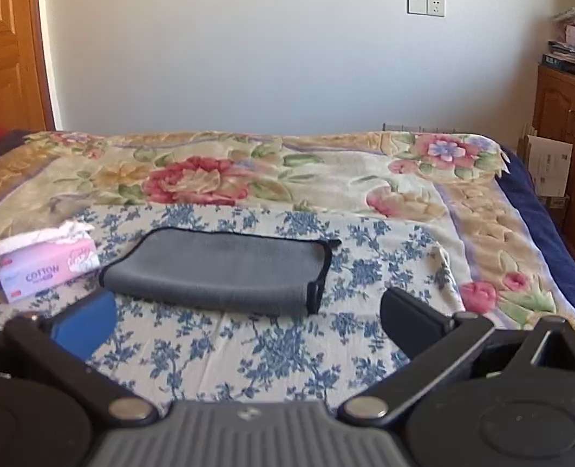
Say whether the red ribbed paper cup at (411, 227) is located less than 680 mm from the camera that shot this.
I don't see the red ribbed paper cup anywhere in the frame.

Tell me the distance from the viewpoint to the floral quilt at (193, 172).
934 mm

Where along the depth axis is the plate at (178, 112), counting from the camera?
I don't see a plate.

